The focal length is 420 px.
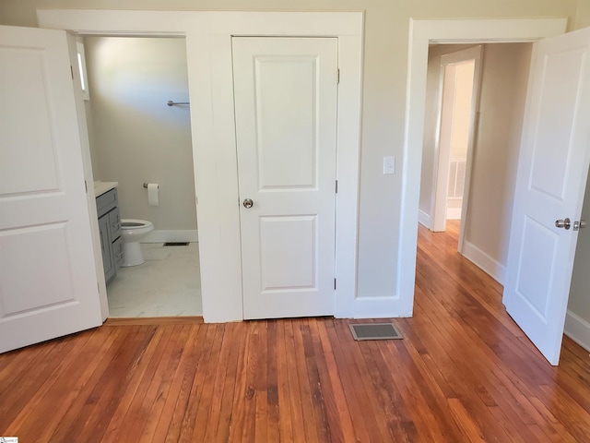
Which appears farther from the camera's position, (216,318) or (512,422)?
(216,318)

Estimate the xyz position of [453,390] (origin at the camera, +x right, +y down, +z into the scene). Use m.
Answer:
(0.88, 0.94, 2.35)

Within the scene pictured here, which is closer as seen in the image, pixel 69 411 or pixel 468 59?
pixel 69 411

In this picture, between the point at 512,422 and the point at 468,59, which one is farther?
the point at 468,59

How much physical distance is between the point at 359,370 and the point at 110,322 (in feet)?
6.08

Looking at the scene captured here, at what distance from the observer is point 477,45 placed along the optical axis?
165 inches

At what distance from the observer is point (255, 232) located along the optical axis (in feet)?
9.81

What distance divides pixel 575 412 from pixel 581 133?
147 centimetres

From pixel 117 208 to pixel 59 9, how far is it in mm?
1882

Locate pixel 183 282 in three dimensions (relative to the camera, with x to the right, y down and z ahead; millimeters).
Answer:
(-1015, 560, 3865)

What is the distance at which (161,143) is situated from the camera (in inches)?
193

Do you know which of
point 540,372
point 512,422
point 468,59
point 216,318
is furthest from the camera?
point 468,59

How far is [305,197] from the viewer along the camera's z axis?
296 centimetres

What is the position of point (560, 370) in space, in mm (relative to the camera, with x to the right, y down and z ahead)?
(1579, 884, 2512)

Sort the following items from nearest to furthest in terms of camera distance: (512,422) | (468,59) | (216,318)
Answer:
(512,422)
(216,318)
(468,59)

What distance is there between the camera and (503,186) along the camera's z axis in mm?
3846

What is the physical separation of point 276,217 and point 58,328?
1657mm

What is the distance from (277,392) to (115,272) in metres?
2.31

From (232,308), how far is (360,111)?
167cm

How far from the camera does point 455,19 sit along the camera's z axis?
8.95 ft

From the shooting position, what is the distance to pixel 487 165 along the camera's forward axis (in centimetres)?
413

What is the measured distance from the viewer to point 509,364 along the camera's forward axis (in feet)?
8.52

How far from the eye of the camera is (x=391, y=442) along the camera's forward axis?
1.97 m
